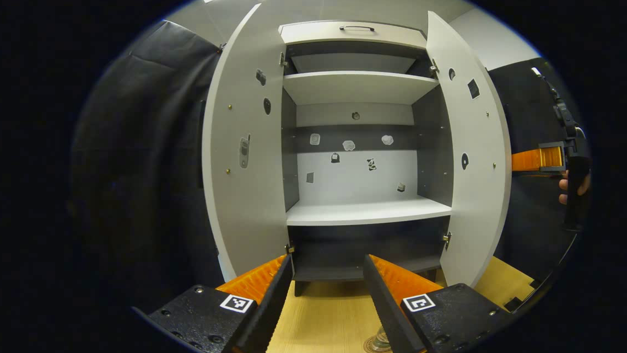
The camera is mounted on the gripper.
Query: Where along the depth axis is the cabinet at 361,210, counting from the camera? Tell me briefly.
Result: The cabinet at 361,210 is at a depth of 49.7cm.
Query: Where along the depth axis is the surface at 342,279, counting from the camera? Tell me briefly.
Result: The surface at 342,279 is at a depth of 40.2cm.
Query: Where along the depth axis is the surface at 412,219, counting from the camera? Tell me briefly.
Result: The surface at 412,219 is at a depth of 39.3cm.
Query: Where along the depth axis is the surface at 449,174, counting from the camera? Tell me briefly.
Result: The surface at 449,174 is at a depth of 39.7cm.
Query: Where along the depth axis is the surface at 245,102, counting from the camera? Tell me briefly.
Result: The surface at 245,102 is at a depth of 24.2cm.
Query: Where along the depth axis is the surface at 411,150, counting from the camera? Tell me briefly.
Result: The surface at 411,150 is at a depth of 63.9cm.
